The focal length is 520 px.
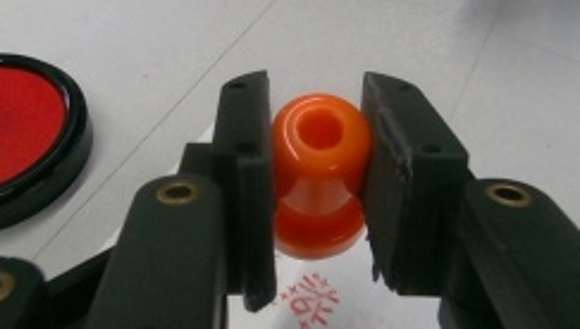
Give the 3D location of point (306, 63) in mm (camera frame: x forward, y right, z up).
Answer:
(211, 7, 41)

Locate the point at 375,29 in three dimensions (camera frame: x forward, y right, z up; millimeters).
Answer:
(227, 37, 59)

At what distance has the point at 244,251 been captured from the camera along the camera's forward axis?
0.080 meters

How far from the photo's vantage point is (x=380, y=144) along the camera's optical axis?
0.094 metres

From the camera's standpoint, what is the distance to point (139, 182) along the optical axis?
0.553 ft

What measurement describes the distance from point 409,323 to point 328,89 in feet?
0.310

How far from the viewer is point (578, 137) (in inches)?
7.74

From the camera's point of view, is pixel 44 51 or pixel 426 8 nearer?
pixel 44 51

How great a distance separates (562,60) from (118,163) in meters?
0.188

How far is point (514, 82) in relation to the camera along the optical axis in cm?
21.3

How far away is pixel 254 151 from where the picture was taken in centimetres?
7.9

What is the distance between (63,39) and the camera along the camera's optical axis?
0.209 meters

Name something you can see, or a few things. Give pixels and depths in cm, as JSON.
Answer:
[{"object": "orange stamp", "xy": [321, 172], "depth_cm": 9.5}]

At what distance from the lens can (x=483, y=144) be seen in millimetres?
190

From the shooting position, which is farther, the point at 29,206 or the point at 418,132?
the point at 29,206

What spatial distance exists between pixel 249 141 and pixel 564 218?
4.6 centimetres

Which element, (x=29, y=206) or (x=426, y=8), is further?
(x=426, y=8)

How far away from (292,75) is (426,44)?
0.206ft
